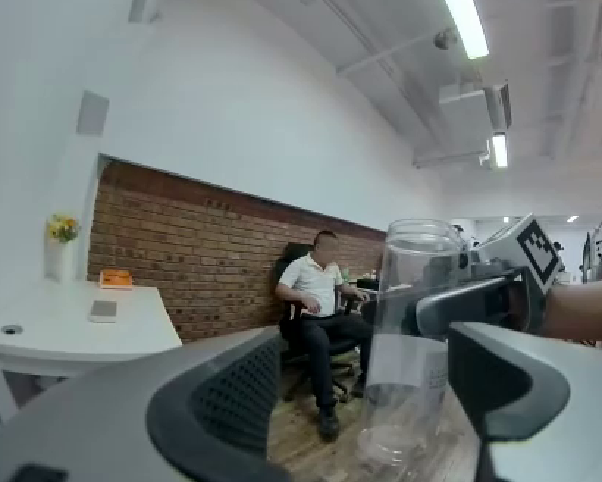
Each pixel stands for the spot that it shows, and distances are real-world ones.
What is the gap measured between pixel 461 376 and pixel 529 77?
3.457 m

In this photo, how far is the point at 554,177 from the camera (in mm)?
2337

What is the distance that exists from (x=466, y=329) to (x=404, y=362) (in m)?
0.096

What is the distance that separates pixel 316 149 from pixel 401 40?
1.488 metres

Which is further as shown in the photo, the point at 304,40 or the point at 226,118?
the point at 304,40

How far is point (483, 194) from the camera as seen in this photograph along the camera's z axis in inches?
136.88

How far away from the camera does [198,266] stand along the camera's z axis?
5.143 ft

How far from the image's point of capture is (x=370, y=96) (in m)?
2.386

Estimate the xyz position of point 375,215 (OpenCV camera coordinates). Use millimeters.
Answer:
(917, -322, 2655)

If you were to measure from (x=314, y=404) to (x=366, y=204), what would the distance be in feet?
6.756

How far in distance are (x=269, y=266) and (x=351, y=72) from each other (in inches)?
88.85

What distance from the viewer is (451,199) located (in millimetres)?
4031

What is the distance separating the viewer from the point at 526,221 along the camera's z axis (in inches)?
5.36

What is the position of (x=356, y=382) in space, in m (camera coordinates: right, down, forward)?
(0.390, 1.174, 1.634)

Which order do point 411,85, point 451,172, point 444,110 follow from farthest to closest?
point 451,172 > point 411,85 > point 444,110

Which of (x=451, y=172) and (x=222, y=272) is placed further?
(x=451, y=172)

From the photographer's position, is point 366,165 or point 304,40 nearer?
point 304,40

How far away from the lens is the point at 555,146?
2.071 m

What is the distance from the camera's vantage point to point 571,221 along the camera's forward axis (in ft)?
7.348

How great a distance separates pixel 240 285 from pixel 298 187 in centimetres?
93.2

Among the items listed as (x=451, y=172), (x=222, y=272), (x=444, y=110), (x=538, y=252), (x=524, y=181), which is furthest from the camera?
(x=451, y=172)

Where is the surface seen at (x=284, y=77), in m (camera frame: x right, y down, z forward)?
(-0.221, -1.409, 1.694)

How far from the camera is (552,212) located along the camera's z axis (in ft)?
7.912
